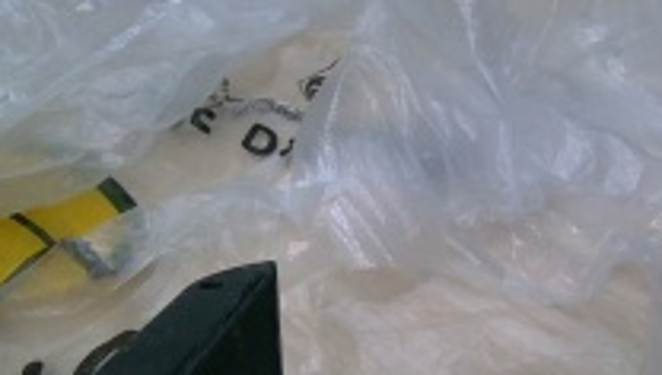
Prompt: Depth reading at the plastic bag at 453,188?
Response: Roughly 208 mm from the viewpoint.

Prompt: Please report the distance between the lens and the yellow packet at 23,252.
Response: Depth: 214 mm.

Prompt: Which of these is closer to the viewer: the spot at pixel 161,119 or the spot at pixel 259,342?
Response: The spot at pixel 259,342 is in front.

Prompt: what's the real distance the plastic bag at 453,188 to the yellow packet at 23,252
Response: They're about 125 mm apart.

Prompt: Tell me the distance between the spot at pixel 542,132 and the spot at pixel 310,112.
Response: It comes to 75 mm.

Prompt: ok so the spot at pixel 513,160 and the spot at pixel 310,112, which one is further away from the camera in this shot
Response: The spot at pixel 310,112 is the farther one.

